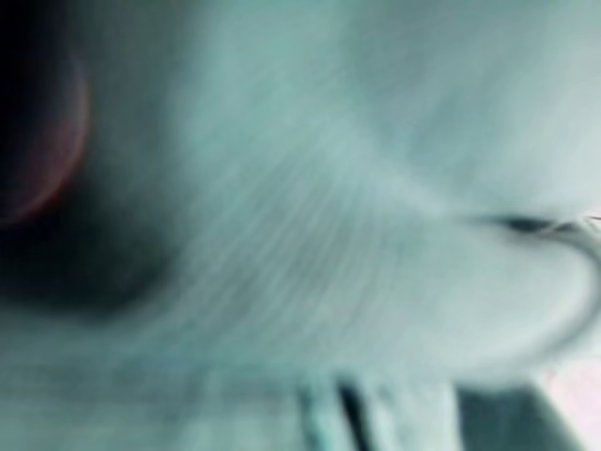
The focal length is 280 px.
(1) Measure how far the spot at pixel (577, 181) and the teal cloth at (356, 234) are from each other. Use a full sentence.
Solution: The estimated distance from the teal cloth at (356, 234) to the spot at pixel (577, 181) is 63 millimeters.
(2) I'd like the distance from the camera to the teal cloth at (356, 234). Use a full sentence.
Solution: Judging by eye, the teal cloth at (356, 234) is 65 millimeters from the camera.
(3) Depth estimate for the spot at pixel (439, 164), please. Use a full sentence.
Solution: The distance between the lens and the spot at pixel (439, 164) is 74 millimeters.
(4) So how far away from us is the spot at pixel (546, 160) in this picture? Use a full sentence.
Solution: The z-distance from the camera to the spot at pixel (546, 160) is 73 millimeters.
(5) Looking at this photo, what's the depth of the spot at pixel (80, 281)? Use a full sentence.
Solution: In this image, the depth of the spot at pixel (80, 281) is roughly 52 millimeters.
